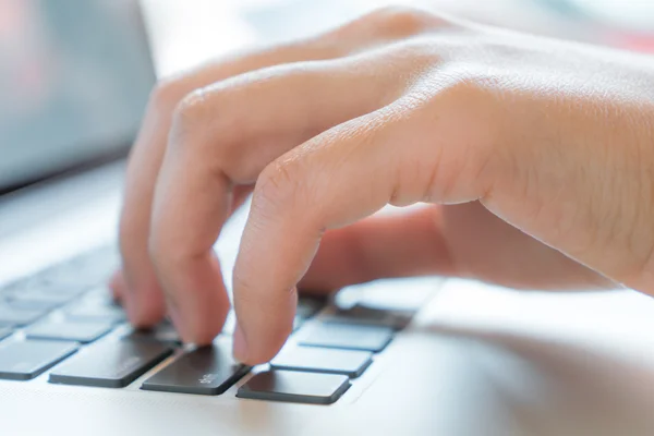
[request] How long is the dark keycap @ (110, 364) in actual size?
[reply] around 1.8 centimeters
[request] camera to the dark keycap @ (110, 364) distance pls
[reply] around 19.1 centimeters
